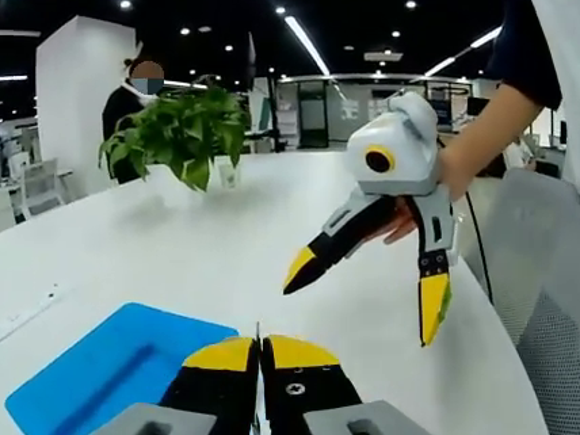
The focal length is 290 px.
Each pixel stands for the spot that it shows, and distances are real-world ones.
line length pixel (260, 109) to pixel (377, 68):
4.6m
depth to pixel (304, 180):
1.0m
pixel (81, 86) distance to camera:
2.2m
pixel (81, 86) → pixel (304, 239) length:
3.2m
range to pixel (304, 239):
0.5m
